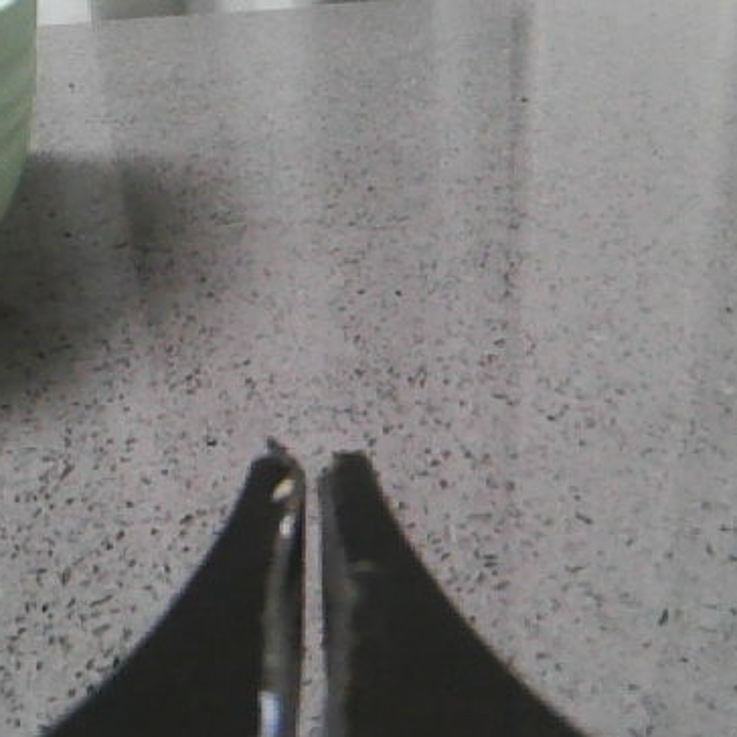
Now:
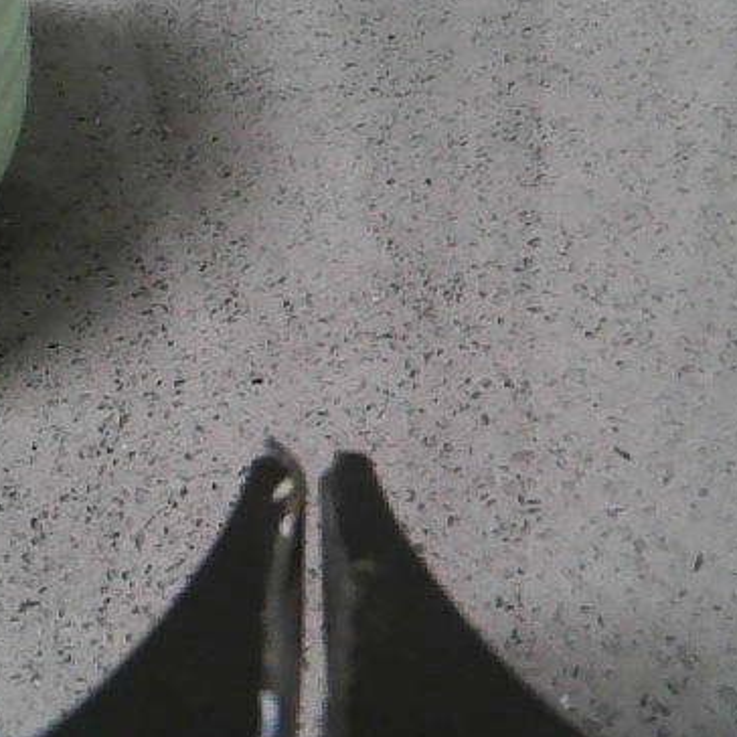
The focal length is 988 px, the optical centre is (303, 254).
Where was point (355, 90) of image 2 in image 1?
[334, 224]
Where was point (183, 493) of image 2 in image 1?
[119, 536]
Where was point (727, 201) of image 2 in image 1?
[688, 319]
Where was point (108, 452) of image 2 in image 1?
[45, 498]
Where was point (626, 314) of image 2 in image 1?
[589, 403]
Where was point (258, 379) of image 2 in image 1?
[212, 441]
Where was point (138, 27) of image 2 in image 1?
[134, 172]
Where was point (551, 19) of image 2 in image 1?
[520, 182]
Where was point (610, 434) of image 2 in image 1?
[571, 501]
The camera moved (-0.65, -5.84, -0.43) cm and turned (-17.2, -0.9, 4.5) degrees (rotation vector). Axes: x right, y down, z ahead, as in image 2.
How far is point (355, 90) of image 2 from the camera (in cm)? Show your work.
Match in image 1: (334, 224)
Lens distortion: small
With the camera's turn undone = (334, 224) rotated by (17.2, 0.9, -4.5) degrees = (337, -88)
Shift in y = -88 - 90 = -178 px
Pixels from centre = -88 - 254 = -342 px
Depth = (focal length * move down - pixels from centre * move ahead) / shift = (988 * (-5.84) - (-342) * (-0.43)) / (-178) = (-5769.92 - 147.06) / (-178) = -5916.98 / (-178) = 33.2 cm
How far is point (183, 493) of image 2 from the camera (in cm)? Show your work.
Match in image 1: (119, 536)
Lens distortion: small
With the camera's turn undone = (119, 536) rotated by (17.2, 0.9, -4.5) degrees = (152, 244)
Shift in y = 244 - 493 = -249 px
Pixels from centre = 244 - 254 = -10 px
Depth = (focal length * move down - pixels from centre * move ahead) / shift = (988 * (-5.84) - (-10) * (-0.43)) / (-249) = (-5769.92 - 4.3) / (-249) = -5774.22 / (-249) = 23.2 cm
